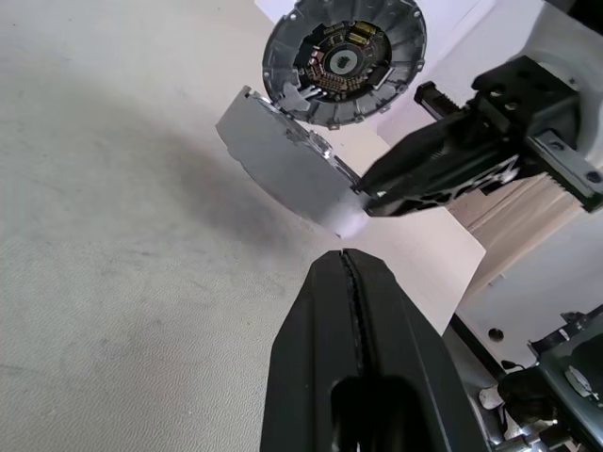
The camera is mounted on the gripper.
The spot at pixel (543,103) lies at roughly 14 cm from the camera.
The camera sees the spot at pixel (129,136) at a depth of 20 cm.
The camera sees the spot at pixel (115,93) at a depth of 22 cm.
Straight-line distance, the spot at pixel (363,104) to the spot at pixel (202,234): 10 cm.
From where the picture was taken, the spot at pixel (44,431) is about 10 cm away.
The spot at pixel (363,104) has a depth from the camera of 18 cm.
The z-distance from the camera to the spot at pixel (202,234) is 18 cm.
